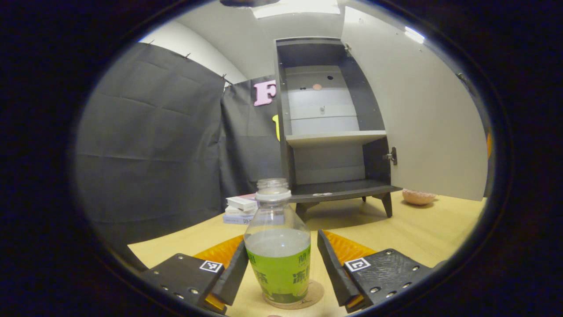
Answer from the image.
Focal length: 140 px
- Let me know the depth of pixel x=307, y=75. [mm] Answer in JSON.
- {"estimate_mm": 735}
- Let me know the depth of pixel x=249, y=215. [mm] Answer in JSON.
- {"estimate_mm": 517}
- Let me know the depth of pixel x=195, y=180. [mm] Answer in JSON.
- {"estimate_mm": 876}
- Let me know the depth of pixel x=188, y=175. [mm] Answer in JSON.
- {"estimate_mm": 833}
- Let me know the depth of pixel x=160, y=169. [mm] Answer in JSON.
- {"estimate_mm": 646}
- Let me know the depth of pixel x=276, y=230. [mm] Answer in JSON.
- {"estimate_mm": 112}
